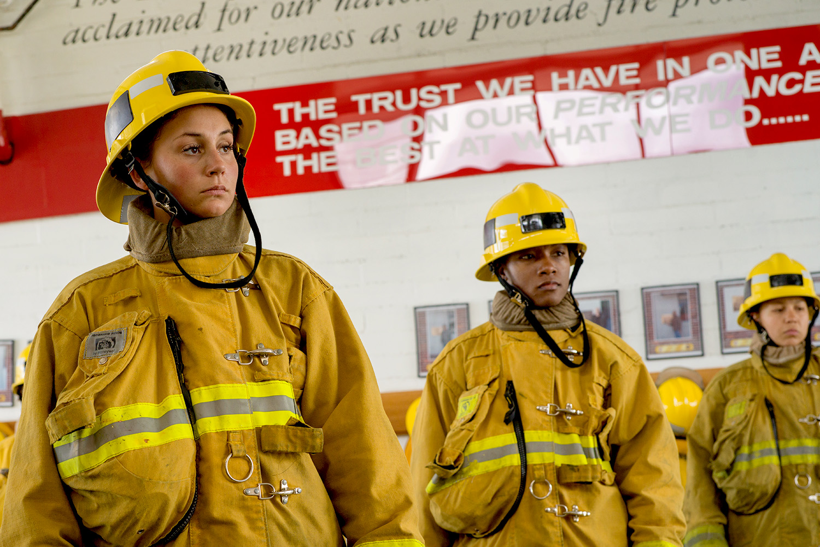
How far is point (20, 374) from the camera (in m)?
5.332
